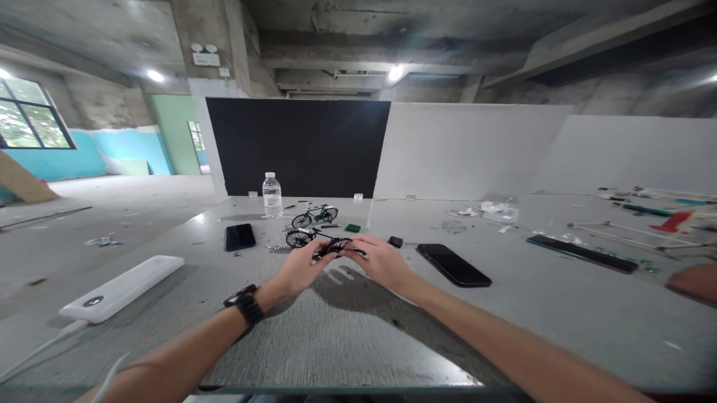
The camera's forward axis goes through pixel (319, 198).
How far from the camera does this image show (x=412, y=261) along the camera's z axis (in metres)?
0.42

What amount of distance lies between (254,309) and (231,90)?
2.40 metres

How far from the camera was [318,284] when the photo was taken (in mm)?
343

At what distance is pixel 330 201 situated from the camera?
900 mm

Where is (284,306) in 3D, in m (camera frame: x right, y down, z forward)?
(-0.059, 0.240, 0.290)

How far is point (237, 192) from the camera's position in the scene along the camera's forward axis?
96.3 centimetres

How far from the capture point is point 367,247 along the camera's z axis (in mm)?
310

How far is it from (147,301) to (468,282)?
0.60m

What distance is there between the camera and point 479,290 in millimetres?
339

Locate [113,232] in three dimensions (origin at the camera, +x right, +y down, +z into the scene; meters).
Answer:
(-2.182, 0.476, 1.837)

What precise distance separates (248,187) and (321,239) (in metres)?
0.77

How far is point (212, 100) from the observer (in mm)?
764

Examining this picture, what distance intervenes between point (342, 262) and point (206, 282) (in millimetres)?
286

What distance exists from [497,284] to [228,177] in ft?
3.53

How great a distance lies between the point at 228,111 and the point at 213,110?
6.0cm

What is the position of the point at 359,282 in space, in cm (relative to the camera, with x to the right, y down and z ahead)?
(7.9, 22.4, 35.0)

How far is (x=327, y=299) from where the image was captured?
1.014ft

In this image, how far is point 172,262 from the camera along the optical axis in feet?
1.21
